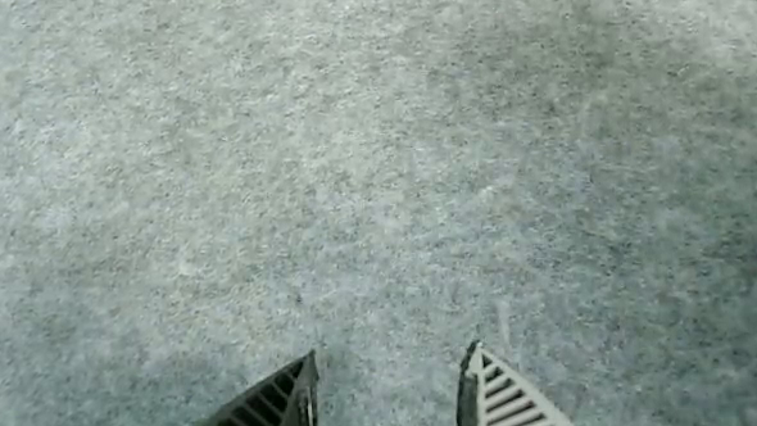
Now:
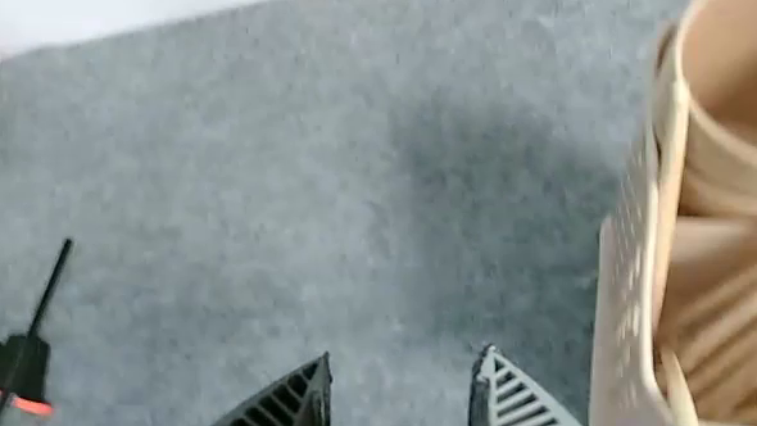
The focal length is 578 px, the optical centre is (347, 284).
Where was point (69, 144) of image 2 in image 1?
out of view
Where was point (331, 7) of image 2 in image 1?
out of view
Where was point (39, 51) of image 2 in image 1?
out of view
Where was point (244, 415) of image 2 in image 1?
on the gripper
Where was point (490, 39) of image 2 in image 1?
out of view
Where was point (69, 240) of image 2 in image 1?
out of view
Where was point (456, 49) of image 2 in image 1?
out of view
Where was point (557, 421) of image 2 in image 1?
on the gripper
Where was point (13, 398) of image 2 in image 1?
out of view
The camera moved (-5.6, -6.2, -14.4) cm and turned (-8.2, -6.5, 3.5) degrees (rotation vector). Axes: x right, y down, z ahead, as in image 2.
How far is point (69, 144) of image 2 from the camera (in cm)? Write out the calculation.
Match in image 1: out of view, so can't triangulate
Estimated depth ~ 47.9 cm
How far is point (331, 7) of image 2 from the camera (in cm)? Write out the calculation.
Match in image 1: out of view, so can't triangulate
Estimated depth ~ 45.1 cm
